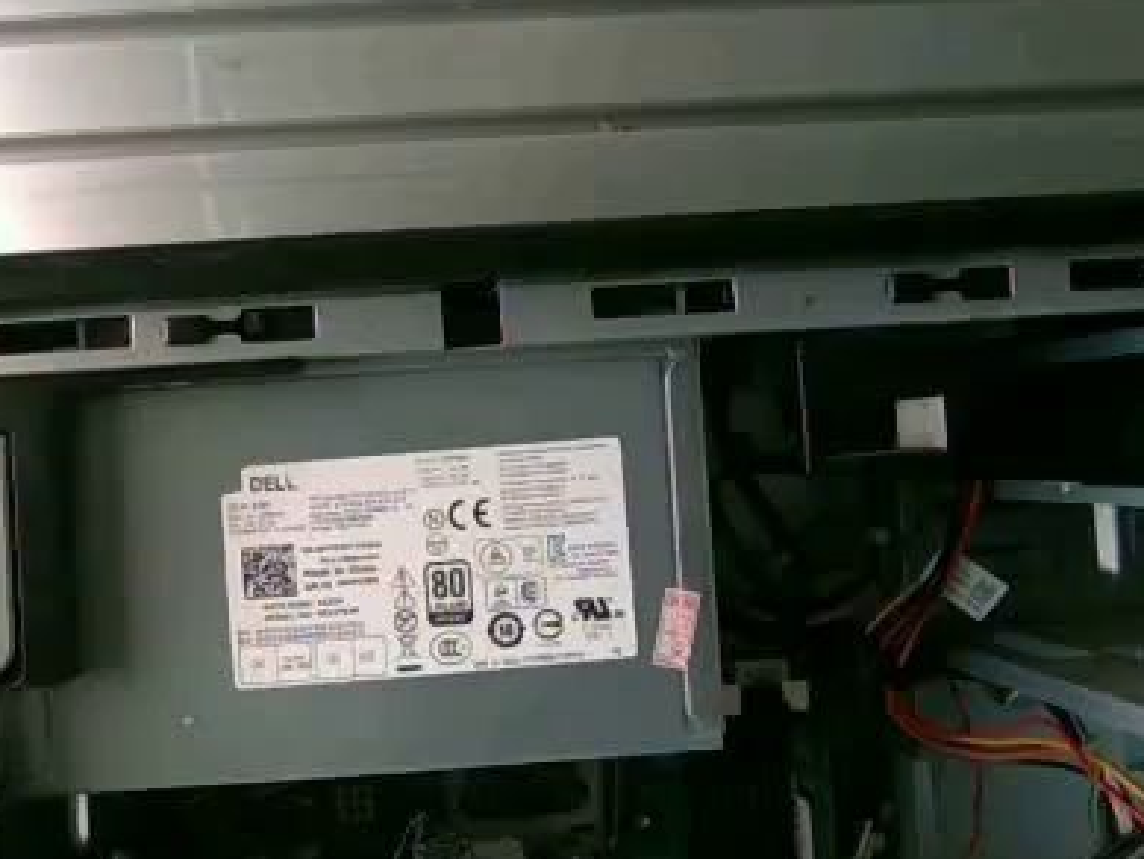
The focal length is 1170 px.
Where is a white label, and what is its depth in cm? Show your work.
Location: (469, 557)
Endpoints: (226, 580), (628, 548)
Apparent size = √((628 − 226)² + (580 − 548)²) = 403 px
Real size ≈ 7.8 cm
Depth = focal length × real size / apparent size = 1170 × 7.8 / 403 = 22.6 cm
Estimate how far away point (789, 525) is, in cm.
37.8
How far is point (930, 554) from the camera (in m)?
0.342
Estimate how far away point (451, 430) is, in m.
0.225
